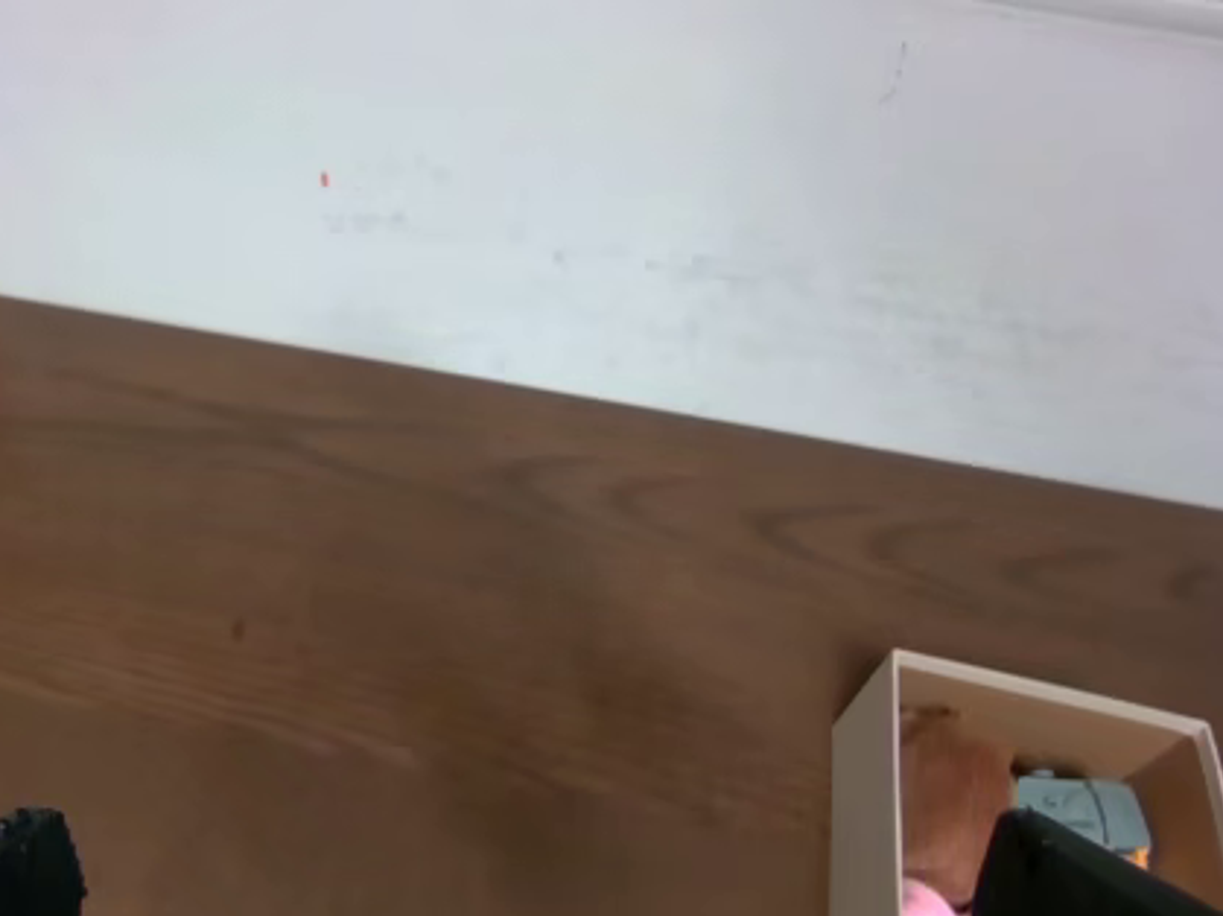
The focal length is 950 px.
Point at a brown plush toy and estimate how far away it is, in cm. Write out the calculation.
Position in the image: (955, 768)
Endpoints: (955, 713), (955, 905)
Size in the image = 905 - 713 = 192 px
Actual size ≈ 10.6 cm
Distance = focal length × actual size / size in the image = 950 × 10.6 / 192 = 52.4 cm
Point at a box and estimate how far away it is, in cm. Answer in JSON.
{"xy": [1136, 745], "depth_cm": 56.1}
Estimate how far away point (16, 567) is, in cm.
65.8
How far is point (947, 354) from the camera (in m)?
0.704
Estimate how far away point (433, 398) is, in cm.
78.9
